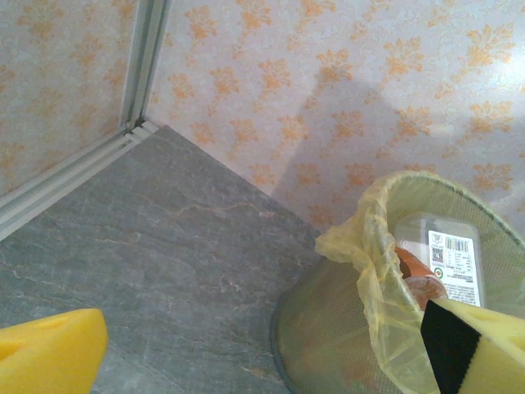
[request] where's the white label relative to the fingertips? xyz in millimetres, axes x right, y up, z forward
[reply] (222, -40, 273)
